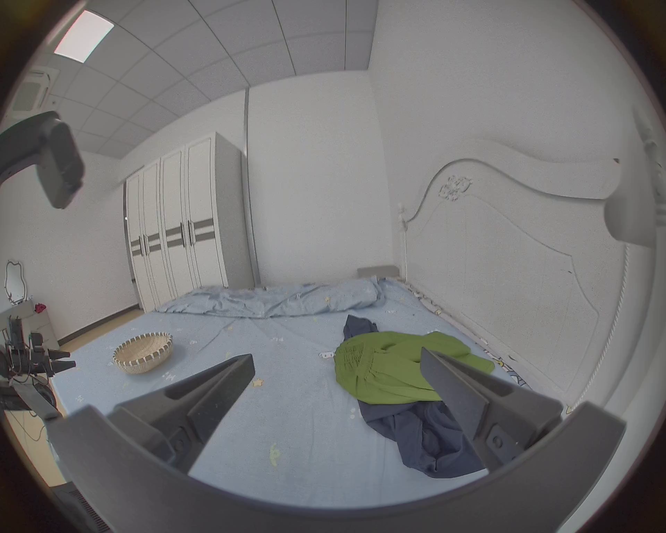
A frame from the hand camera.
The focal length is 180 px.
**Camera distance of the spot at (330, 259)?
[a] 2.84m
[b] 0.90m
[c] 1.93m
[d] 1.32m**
c

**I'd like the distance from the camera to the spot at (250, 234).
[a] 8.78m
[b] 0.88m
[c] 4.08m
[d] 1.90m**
d

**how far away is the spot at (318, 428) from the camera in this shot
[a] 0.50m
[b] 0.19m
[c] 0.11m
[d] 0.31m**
d

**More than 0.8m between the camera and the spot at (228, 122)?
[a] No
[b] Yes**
b

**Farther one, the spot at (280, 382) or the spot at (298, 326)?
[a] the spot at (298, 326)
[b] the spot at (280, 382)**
a

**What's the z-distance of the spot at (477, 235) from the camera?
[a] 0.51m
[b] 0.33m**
a

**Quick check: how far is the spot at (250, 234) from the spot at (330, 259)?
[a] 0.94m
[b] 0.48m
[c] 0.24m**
a

